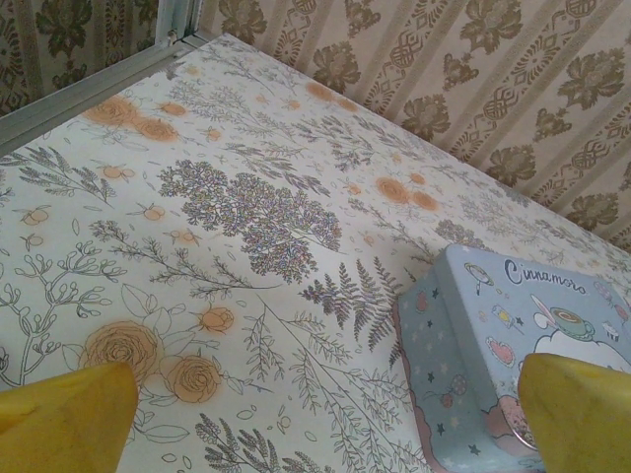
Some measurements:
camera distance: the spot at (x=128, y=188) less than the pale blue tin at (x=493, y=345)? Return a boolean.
False

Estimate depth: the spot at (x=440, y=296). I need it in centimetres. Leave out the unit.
25

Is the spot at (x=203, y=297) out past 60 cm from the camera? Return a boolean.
False

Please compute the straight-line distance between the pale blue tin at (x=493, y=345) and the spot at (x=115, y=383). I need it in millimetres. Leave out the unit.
197

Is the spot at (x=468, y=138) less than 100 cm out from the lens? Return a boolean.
True

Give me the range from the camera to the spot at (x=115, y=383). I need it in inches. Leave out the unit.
3

